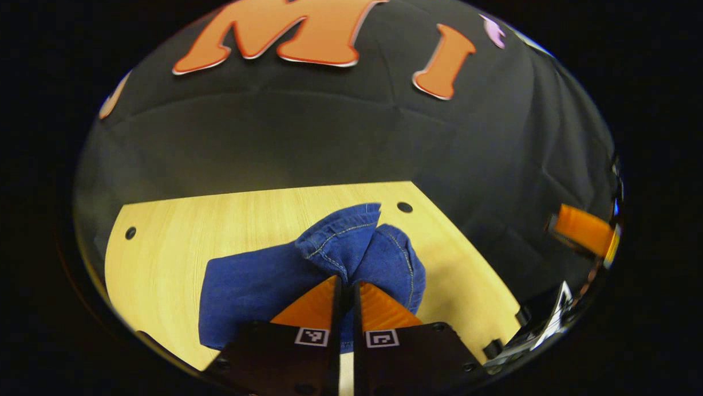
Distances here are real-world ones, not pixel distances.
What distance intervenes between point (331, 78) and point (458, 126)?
373 millimetres

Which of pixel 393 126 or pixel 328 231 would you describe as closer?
pixel 328 231

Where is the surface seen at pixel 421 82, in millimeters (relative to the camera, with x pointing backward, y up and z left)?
(-335, 316, -169)

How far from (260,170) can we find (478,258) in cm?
70.4

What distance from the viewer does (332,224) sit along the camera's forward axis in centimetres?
15.6

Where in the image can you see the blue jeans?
[252, 286]

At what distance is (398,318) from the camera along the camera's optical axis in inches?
3.02

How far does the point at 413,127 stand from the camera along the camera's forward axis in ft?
1.436

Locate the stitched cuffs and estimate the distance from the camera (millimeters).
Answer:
(349, 240), 151 millimeters

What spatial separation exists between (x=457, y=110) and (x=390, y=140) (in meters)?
0.226

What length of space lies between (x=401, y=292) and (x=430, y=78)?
19.07 inches

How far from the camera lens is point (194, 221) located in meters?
0.354

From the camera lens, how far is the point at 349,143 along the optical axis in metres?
0.472

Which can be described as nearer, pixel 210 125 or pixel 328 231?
pixel 328 231

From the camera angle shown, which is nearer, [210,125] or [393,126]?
[210,125]

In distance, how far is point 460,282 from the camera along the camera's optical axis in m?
0.356

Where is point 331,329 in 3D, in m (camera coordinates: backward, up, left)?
(-0.066, -0.070, 0.009)

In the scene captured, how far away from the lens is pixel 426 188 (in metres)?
0.657

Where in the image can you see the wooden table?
[171, 234]

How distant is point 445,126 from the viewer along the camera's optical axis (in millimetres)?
434
